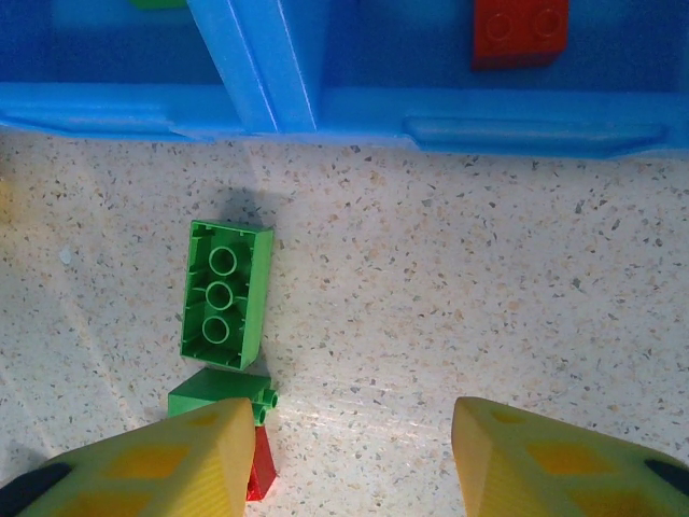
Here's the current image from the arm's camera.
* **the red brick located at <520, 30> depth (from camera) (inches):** 6
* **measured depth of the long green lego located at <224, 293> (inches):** 8
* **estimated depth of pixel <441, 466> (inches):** 8
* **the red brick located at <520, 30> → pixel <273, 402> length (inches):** 7
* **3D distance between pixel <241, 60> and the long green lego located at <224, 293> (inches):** 4
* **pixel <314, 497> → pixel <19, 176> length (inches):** 9
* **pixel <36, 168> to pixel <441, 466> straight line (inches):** 10
